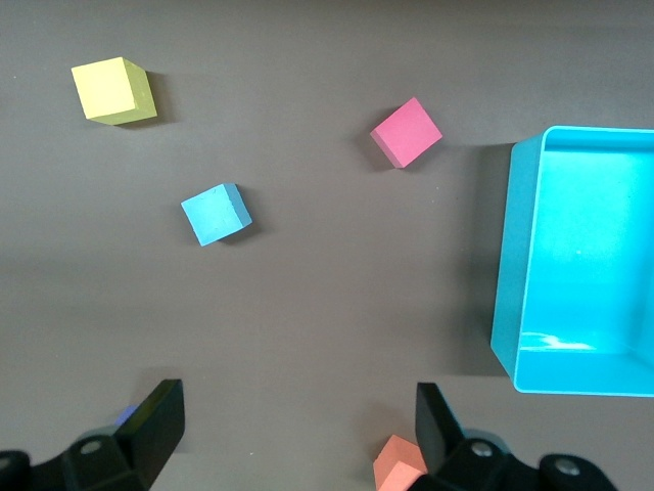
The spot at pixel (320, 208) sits fifty-five centimetres from the camera.
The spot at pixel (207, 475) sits sixty-three centimetres from the camera.
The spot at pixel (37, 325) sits fifty-nine centimetres from the camera.
